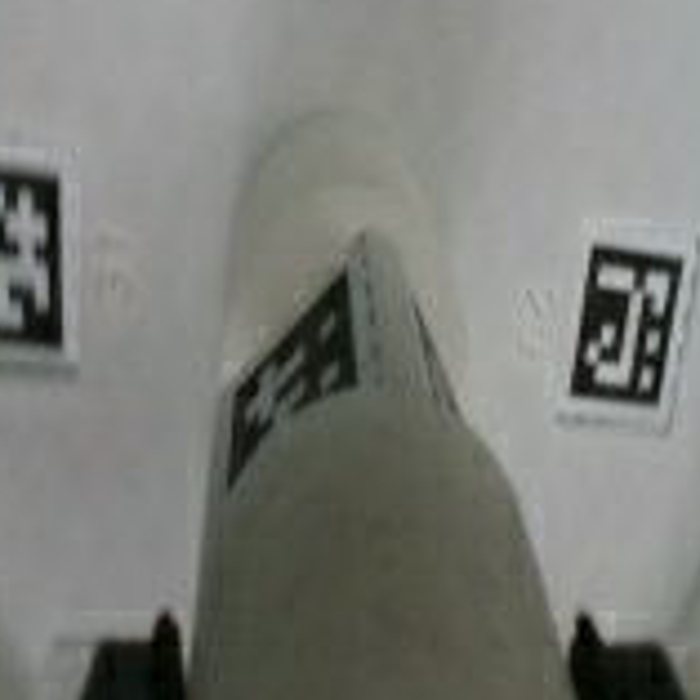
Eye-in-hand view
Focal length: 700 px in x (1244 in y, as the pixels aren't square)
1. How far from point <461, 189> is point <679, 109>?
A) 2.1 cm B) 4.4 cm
B
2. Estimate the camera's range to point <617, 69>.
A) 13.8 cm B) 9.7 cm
A
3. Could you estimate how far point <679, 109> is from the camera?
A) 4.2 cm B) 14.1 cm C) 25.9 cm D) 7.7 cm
B
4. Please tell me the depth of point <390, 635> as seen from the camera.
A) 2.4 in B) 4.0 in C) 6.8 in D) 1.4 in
A
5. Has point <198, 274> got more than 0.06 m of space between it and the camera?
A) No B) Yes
B
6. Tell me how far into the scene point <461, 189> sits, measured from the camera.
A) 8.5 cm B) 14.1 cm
B
